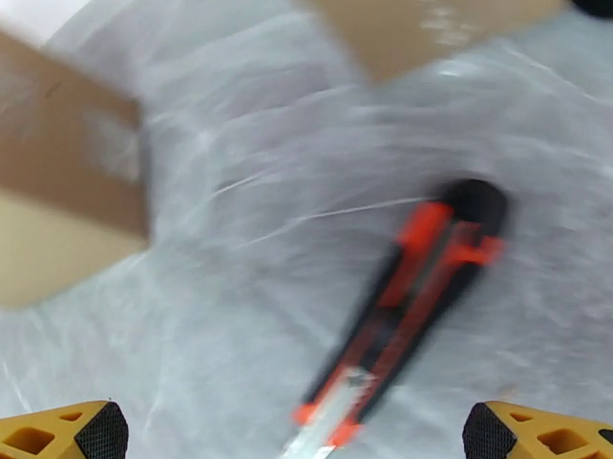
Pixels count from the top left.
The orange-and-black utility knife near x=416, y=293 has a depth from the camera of 166 millimeters.
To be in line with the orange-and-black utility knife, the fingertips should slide 51 millimeters to the right.
